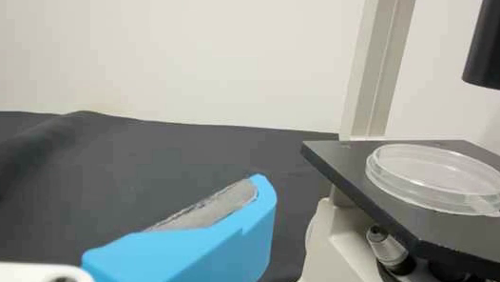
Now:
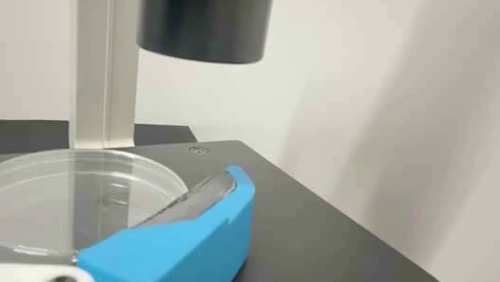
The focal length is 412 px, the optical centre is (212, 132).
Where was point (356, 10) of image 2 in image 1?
out of view
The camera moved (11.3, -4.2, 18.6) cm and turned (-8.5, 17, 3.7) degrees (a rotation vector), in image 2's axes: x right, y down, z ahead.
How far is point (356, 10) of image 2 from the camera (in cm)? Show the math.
Match in image 1: out of view, so can't triangulate
Estimated depth: about 41.0 cm
